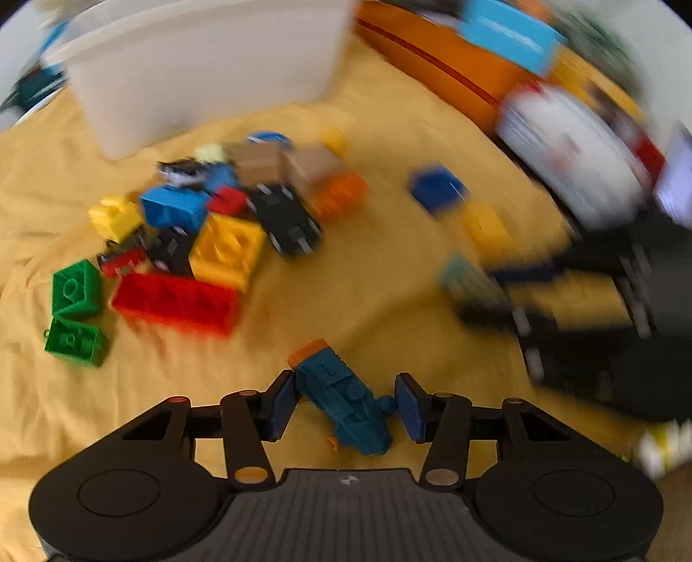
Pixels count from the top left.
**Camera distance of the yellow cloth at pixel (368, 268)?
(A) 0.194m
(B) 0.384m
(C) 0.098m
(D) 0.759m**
A

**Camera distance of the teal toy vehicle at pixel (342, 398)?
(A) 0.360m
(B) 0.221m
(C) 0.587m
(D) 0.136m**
D

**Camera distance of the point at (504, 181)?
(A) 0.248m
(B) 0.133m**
A

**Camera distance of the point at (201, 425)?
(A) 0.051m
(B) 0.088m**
B

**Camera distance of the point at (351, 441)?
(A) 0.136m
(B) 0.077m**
A

